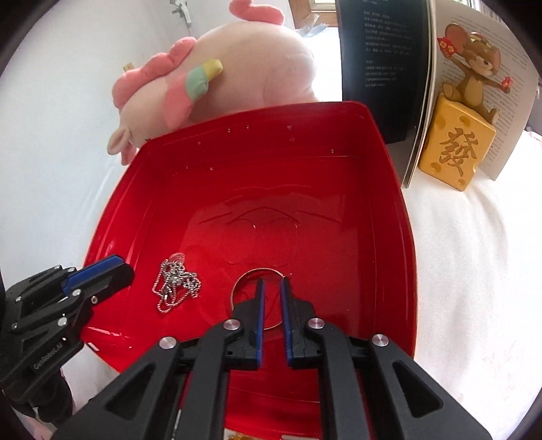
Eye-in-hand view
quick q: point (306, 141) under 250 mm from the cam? Yep
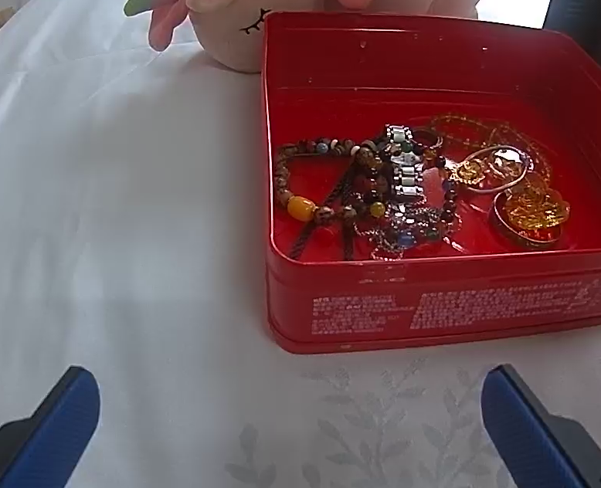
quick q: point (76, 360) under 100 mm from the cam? Nope
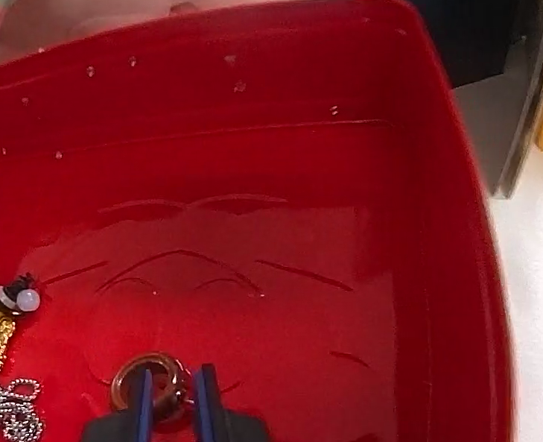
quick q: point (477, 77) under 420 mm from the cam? Yep
